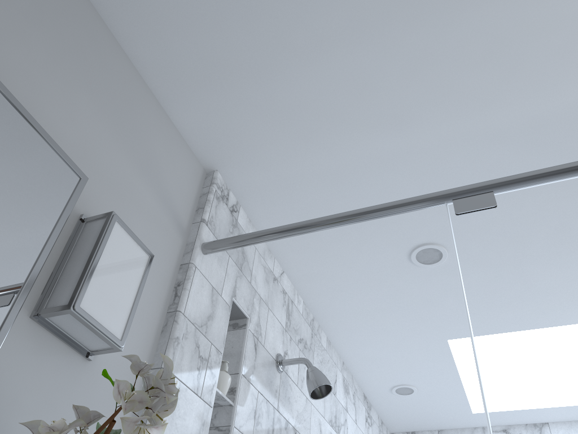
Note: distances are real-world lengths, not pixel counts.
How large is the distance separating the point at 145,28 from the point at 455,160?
101 cm

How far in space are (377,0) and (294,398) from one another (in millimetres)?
4525

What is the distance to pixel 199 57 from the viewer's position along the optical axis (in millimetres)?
1409

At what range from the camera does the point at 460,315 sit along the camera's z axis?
17.6 ft

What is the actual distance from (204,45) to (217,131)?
295 mm

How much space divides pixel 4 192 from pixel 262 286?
16.4 ft

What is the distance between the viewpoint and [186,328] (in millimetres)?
5261

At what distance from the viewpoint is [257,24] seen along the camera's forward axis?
1325 mm

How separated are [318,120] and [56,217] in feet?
2.69

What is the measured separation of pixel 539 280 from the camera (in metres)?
5.04

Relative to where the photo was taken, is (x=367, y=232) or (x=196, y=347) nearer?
(x=196, y=347)

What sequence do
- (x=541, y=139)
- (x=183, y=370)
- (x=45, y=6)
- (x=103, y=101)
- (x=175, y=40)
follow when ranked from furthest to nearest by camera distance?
1. (x=183, y=370)
2. (x=541, y=139)
3. (x=175, y=40)
4. (x=103, y=101)
5. (x=45, y=6)

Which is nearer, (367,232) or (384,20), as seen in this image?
(384,20)

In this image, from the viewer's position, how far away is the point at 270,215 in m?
1.86

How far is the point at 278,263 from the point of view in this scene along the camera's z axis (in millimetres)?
6137

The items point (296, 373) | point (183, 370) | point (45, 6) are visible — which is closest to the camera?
point (45, 6)

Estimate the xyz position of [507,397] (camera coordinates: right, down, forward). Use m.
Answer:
(2.37, 1.95, 5.42)

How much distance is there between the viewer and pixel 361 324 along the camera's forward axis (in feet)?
18.9

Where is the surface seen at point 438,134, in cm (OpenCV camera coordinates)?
(46, -25, 154)

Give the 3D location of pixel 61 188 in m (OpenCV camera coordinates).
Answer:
(-0.47, -0.06, 1.04)

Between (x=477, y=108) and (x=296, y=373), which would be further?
(x=296, y=373)

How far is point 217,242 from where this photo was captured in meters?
1.49

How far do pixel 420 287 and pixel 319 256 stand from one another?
1215 millimetres
